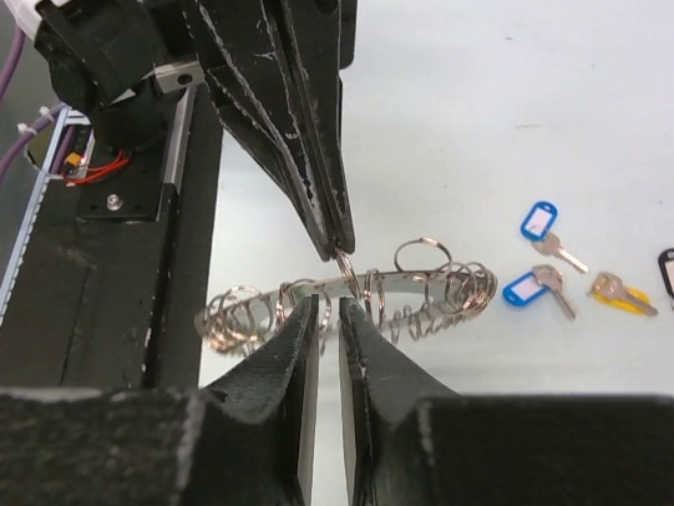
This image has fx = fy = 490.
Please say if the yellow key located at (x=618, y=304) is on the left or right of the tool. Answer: Right
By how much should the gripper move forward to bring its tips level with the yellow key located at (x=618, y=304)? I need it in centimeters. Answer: Around 14.0 centimeters
